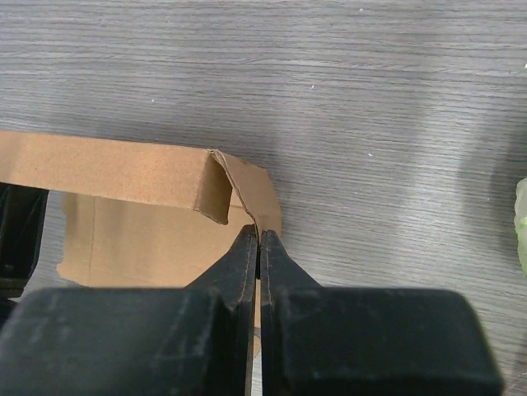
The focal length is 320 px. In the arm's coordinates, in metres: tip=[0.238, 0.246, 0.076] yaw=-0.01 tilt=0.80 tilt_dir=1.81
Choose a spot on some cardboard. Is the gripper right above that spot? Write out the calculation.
Cardboard: pixel (154, 212)
Where the gripper would land: (280, 219)
Offset right in the picture ≈ -0.091 m
Offset up in the picture ≈ -0.001 m
Picture right, in the arm's axes = (cos(yaw), sin(yaw)) = (cos(-0.01), sin(-0.01)) = (1.000, -0.010)
Picture up, in the arm's axes = (-sin(yaw), cos(yaw)) = (0.010, 1.000)
Move = offset right × picture right + offset up × picture up = -0.091 × (1.000, -0.010) + (-0.001) × (0.010, 1.000) = (-0.091, 0.000) m
Goal = tip + move = (0.238, 0.246) + (-0.091, 0.000) = (0.147, 0.246) m
Distance to move = √((-0.091)² + 0.000²) = 0.091 m
Lined up (within 0.02 m)? 0.091 ≥ 0.02, so no
